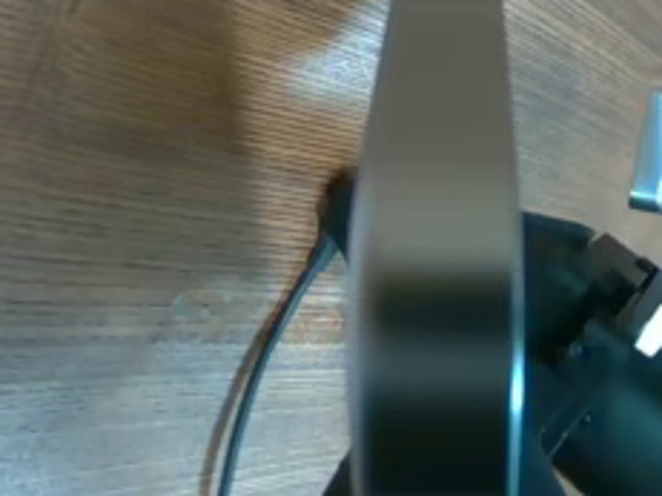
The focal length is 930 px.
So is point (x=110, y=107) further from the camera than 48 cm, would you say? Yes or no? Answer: No.
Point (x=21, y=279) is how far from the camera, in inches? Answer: 9.6
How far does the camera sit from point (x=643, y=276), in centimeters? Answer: 26.8
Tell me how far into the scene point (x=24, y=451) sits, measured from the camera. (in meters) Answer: 0.272
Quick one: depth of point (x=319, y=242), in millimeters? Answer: 317
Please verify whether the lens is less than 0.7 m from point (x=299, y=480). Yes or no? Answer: Yes.
